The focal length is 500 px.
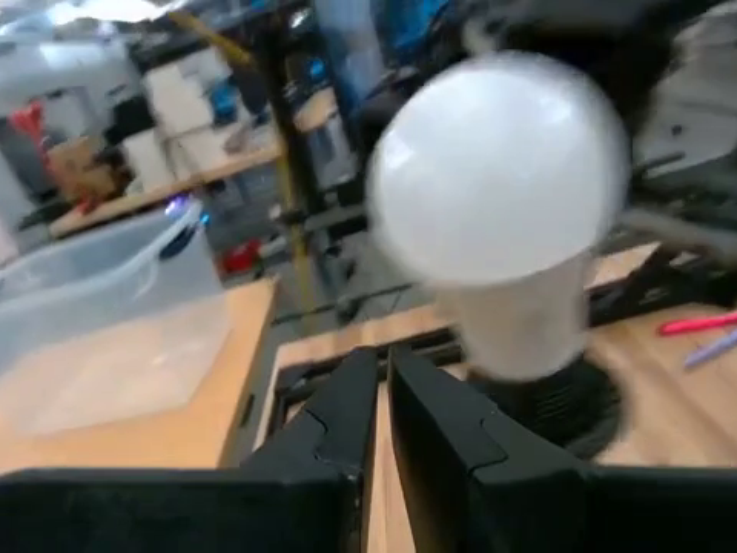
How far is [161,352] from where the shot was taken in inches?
30.65

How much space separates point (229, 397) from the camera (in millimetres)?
809

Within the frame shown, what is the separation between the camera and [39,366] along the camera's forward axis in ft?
2.571

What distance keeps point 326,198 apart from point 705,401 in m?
0.836

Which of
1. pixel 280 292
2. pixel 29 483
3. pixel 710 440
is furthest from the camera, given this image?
pixel 280 292

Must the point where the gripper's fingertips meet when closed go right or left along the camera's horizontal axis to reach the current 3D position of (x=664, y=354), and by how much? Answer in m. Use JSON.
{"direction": "right", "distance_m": 0.364}

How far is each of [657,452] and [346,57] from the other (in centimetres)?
87.9

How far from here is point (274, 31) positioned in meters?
1.023

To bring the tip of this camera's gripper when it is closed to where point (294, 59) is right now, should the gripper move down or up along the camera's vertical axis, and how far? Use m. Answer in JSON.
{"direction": "up", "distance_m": 0.491}

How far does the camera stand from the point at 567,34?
21.4 cm

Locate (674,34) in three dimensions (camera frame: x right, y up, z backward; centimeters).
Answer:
(12.8, 10.1, -21.3)

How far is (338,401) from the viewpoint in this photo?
76mm

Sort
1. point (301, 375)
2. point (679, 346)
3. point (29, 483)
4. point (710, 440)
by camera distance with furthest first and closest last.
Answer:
point (301, 375) → point (679, 346) → point (710, 440) → point (29, 483)

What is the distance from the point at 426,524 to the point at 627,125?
0.208 metres

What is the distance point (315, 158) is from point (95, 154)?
6.345 ft

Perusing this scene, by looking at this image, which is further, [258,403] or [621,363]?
[258,403]

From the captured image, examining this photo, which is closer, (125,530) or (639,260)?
(125,530)

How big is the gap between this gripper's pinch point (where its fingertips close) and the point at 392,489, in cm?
51.0

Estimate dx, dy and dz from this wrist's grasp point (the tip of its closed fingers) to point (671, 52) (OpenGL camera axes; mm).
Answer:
(120, 112, -100)

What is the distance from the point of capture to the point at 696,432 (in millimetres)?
523

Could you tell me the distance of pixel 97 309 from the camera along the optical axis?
28.20 inches

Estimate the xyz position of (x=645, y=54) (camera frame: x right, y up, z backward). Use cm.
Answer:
(11.1, 8.9, -20.4)

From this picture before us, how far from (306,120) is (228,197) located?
91.76 inches

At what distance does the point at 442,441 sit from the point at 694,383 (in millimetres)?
633

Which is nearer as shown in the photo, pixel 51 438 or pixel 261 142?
pixel 51 438

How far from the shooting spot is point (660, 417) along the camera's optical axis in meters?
0.552

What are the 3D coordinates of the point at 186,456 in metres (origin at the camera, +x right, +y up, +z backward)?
(-0.263, -0.260, -0.699)
